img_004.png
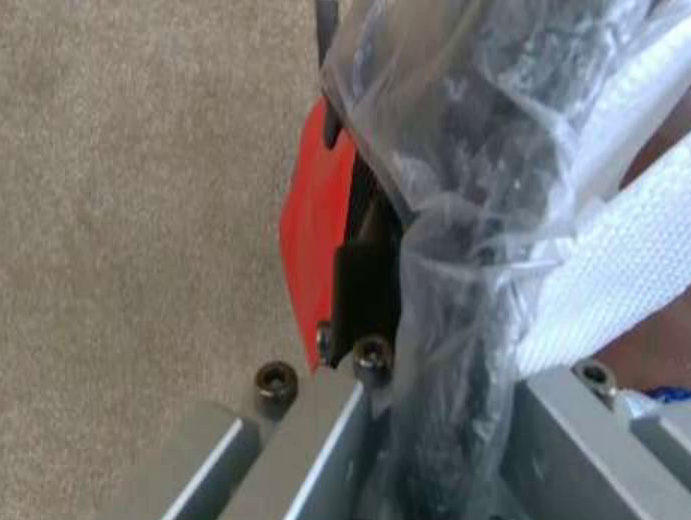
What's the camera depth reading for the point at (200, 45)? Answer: 16.8 inches
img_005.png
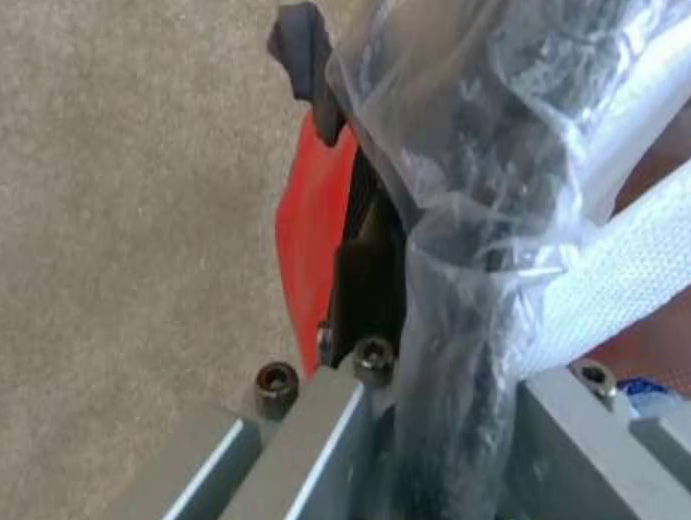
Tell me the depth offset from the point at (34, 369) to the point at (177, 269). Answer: 2.3 inches
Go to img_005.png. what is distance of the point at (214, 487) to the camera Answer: 3.1 inches
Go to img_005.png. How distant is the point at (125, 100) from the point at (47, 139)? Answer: 2.7 inches
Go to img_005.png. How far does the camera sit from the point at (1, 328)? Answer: 15.1 inches
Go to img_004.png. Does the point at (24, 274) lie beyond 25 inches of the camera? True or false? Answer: false
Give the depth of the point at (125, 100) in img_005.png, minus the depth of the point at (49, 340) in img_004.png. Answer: 2.4 inches
